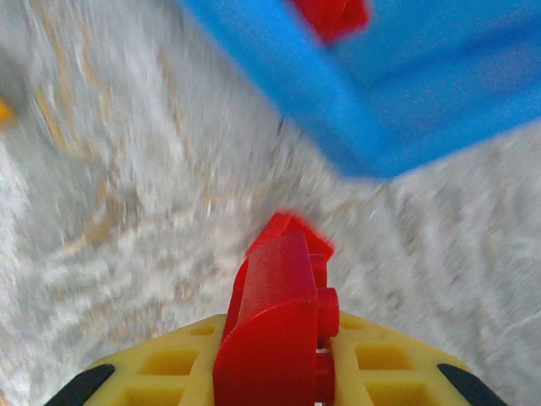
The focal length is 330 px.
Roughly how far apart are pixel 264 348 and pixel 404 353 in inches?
1.15

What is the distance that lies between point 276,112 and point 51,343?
151mm

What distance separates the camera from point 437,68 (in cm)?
14.8

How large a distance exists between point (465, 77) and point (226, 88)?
0.104 metres

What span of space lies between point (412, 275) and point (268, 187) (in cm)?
12.0

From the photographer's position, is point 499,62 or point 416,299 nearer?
point 499,62

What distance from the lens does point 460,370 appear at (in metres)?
0.061

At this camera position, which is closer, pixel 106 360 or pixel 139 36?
pixel 106 360

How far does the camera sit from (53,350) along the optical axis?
0.145m

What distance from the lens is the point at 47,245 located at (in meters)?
0.140

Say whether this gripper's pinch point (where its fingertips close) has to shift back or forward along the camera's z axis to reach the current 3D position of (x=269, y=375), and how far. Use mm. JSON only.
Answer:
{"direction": "back", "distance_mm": 30}

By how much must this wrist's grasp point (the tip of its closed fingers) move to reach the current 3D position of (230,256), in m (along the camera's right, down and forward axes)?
(-0.022, -0.008, 0.078)

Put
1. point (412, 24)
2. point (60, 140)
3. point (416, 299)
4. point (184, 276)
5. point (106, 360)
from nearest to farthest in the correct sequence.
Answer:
point (106, 360), point (60, 140), point (184, 276), point (412, 24), point (416, 299)

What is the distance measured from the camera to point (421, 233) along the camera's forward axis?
0.220m

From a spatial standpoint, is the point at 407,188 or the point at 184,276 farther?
the point at 407,188

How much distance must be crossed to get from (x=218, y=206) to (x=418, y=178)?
132mm

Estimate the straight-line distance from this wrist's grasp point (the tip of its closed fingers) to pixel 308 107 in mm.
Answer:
86

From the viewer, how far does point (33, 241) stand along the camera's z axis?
138mm

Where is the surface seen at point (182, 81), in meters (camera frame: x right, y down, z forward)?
(-0.042, -0.057, 0.155)

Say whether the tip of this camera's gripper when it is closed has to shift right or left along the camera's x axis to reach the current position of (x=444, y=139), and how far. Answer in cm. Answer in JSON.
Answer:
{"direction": "right", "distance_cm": 5.9}

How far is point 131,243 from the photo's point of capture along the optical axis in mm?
153

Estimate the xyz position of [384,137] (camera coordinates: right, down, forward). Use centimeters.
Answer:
(4.5, -2.6, 13.2)

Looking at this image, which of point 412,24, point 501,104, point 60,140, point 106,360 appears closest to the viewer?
point 106,360

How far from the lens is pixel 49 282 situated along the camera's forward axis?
5.58 inches

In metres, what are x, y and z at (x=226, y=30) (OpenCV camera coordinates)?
(-0.018, -0.069, 0.130)

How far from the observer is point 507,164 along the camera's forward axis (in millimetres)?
246
